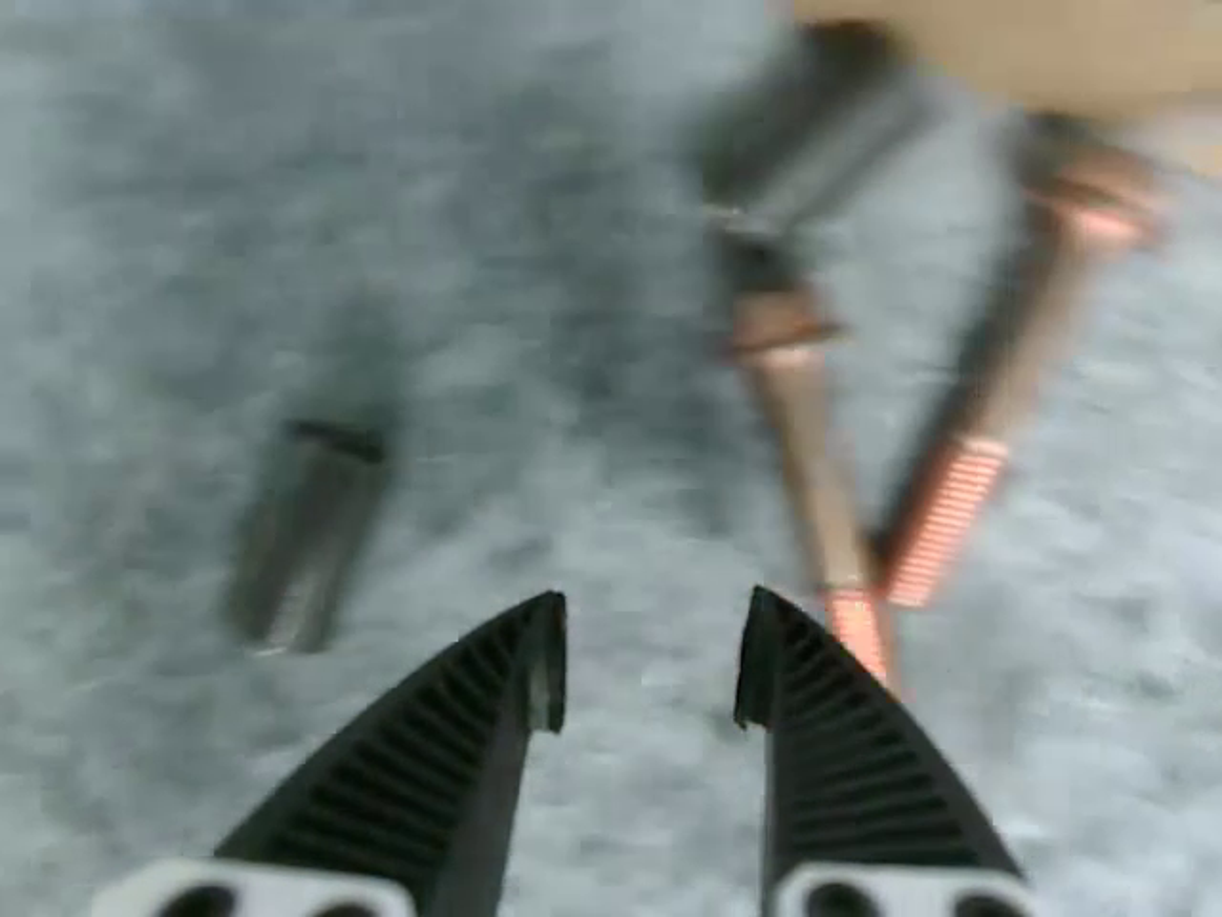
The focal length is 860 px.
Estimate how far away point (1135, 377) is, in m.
0.14
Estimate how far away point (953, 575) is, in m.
0.14
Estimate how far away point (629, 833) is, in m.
0.15
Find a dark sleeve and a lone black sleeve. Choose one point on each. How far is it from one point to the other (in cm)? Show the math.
Dark sleeve: at (800, 134), depth: about 12.4 cm
Lone black sleeve: at (308, 533), depth: about 13.3 cm
Difference across the image: about 9.4 cm
Depth difference = 13.3 - 12.4 = 0.9 cm
Total distance = sqrt(difference across the image^2 + depth difference^2) = sqrt(9.4^2 + 0.9^2) = 9.4 cm
